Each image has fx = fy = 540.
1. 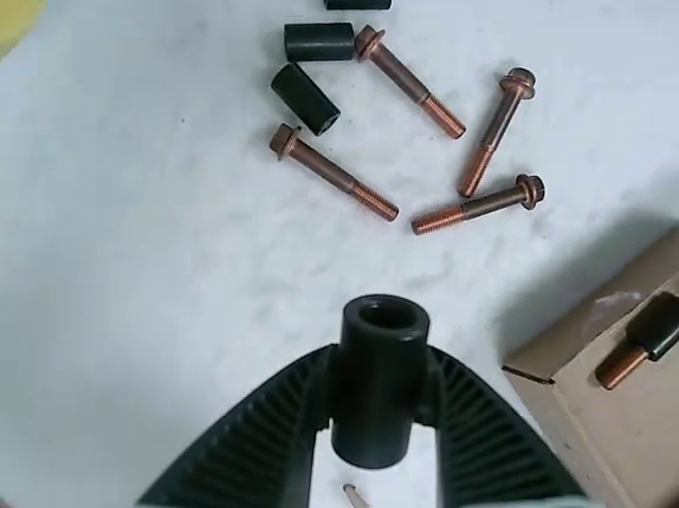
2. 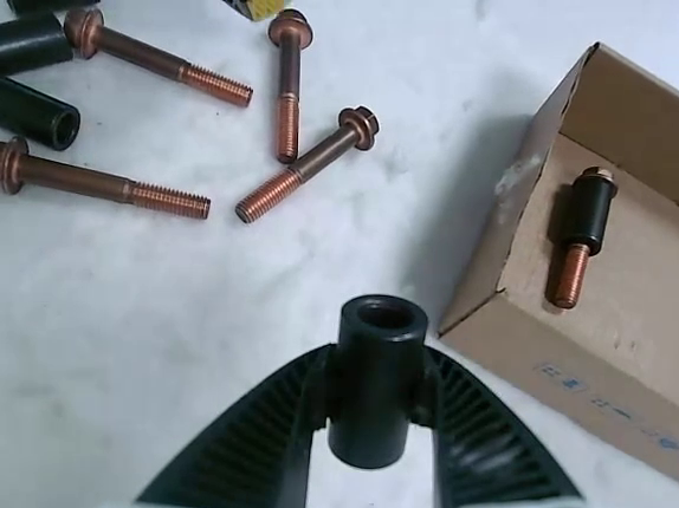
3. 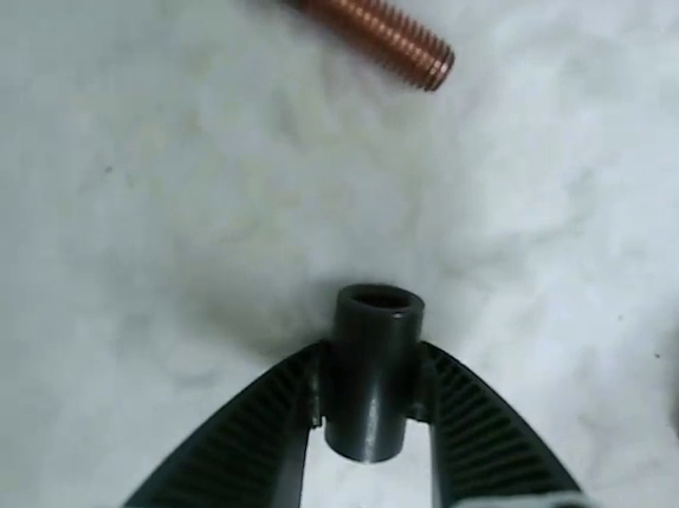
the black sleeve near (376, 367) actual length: 39mm
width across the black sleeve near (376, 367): 21mm
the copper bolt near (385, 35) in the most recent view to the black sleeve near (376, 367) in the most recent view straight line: 65mm
